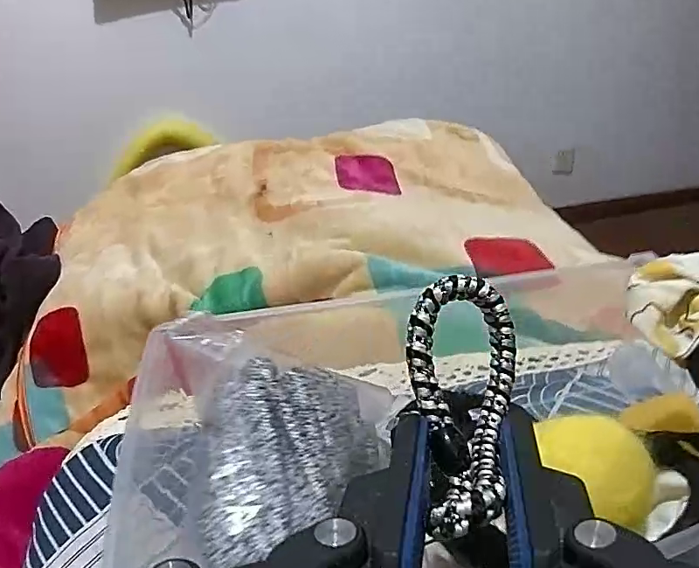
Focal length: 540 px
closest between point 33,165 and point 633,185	Point 33,165
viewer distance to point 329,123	1.49 metres
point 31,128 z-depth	1.26 metres
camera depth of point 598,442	0.14 metres
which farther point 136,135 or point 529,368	Point 136,135
